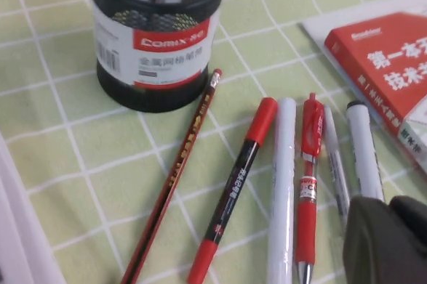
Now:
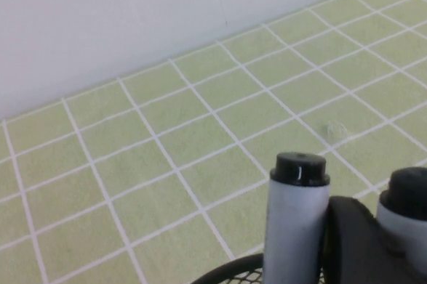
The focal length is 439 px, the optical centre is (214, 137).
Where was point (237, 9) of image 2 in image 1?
out of view
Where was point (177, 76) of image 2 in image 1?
out of view
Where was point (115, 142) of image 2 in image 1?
out of view
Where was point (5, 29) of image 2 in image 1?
out of view
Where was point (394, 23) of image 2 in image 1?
out of view
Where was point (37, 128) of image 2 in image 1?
out of view
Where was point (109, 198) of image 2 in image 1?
out of view
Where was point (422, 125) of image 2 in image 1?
out of view
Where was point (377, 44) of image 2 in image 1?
out of view
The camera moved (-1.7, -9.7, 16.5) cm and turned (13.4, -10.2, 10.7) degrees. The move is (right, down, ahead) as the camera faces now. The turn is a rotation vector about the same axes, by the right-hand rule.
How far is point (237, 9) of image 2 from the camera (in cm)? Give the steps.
In image 1: out of view, so can't triangulate
Depth by eye ≈ 40.6 cm
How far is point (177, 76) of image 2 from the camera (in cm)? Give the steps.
In image 1: out of view, so can't triangulate
Depth by eye ≈ 37.9 cm
